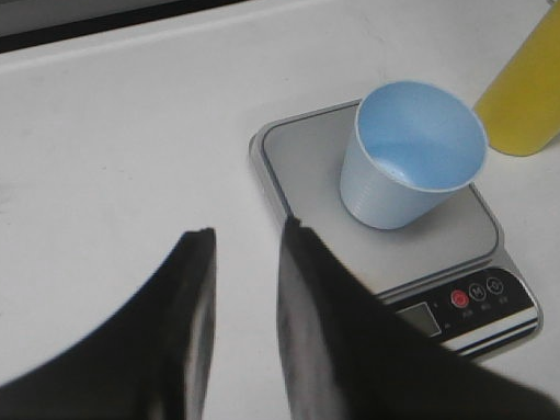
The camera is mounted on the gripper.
the spot where the cup at (418, 144) is: what camera-relative move (left/right, up/down, forward/back) gets the bottle at (547, 83) there? Answer in centimetres.
9.8 cm left, then 4.1 cm down, then 3.0 cm back
Toward which side of the frame must the scale at (442, 270) be moved to get to the bottle? Say left or right.
right
In terms of width, is the cup smaller than 5 cm?
no
Regarding the picture, is the bottle down or up from the scale at (442, 270)?
up
